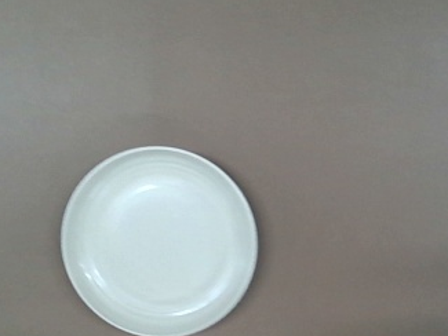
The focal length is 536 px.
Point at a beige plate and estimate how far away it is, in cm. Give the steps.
Pixel: (158, 241)
Opposite edges: (61, 242), (258, 242)
Apparent size = 258 - 61 = 197 px
True size ≈ 20.2 cm
Depth = focal length · true size / apparent size = 536 · 20.2 / 197 = 55.0 cm
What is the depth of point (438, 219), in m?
0.551
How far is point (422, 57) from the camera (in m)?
0.525
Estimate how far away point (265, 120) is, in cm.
54.1
